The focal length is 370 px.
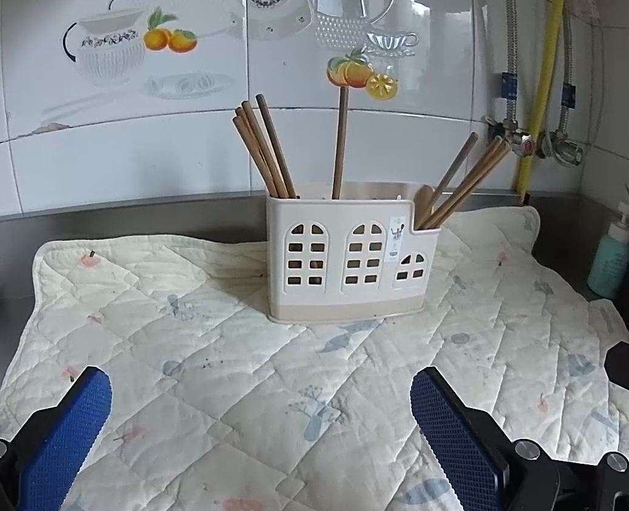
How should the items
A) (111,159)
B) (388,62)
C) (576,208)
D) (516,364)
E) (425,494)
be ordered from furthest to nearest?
1. (576,208)
2. (388,62)
3. (111,159)
4. (516,364)
5. (425,494)

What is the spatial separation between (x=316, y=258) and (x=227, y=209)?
0.474 feet

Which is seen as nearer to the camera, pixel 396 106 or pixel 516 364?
pixel 516 364

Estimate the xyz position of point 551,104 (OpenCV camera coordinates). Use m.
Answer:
(0.411, -0.252, 0.500)

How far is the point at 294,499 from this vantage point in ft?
0.71

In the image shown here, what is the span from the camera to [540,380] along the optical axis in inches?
12.82

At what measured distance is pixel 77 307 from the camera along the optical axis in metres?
0.40

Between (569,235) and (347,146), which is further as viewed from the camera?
(569,235)

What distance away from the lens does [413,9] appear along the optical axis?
41.8 centimetres

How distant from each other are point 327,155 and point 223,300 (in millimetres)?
230

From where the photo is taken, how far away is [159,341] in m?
0.36

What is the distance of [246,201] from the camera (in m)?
0.46

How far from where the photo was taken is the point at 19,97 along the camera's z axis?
33.4 cm

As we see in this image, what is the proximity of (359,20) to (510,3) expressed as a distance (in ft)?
0.79

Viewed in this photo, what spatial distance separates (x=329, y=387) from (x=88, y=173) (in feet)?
1.27

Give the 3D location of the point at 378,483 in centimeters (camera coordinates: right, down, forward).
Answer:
(5.1, 16.3, 23.2)

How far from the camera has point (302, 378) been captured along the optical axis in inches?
13.03

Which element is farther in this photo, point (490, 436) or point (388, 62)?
point (388, 62)

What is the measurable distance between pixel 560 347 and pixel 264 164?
397 mm

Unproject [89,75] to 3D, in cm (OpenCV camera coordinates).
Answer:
(-26.5, -22.4, 35.6)

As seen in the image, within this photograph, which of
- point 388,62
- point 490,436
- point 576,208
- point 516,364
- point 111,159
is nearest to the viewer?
point 490,436

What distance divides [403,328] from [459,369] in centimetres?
8.5

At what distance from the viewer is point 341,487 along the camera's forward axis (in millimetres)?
228
